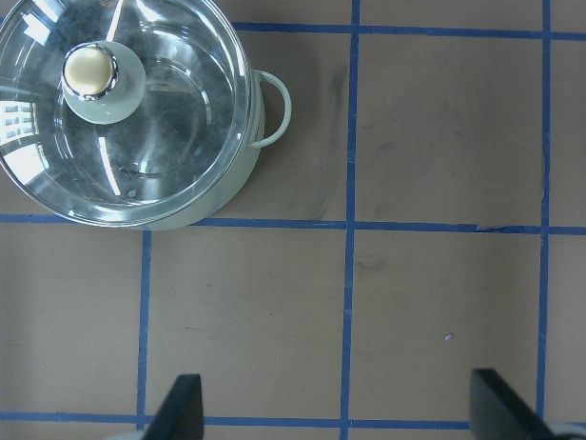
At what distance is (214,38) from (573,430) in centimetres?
59.8

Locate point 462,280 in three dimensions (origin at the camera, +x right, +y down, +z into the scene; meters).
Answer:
(0.204, 0.072, 0.523)

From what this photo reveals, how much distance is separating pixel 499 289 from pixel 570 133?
206mm

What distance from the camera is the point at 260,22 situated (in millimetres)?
525

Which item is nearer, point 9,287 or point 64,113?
point 64,113

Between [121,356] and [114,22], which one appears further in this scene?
[121,356]

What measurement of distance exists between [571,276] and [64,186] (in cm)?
56.7

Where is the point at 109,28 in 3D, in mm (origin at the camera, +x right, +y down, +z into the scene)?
(-185, -194, 445)

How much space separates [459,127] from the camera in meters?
0.523

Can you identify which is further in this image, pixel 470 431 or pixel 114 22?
pixel 470 431

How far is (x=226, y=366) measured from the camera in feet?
1.730

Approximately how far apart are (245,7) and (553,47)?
0.374m

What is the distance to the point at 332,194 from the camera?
1.723 ft

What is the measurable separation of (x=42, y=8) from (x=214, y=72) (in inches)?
6.42

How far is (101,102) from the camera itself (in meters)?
0.346

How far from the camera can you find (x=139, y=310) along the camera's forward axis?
20.84 inches

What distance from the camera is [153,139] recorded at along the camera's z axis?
44.1 cm

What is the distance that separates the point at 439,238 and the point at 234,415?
323 millimetres

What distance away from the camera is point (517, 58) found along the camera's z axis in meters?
0.521

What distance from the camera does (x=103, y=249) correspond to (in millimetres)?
530

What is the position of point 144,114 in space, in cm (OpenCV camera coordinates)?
(-14.7, -10.4, 43.7)
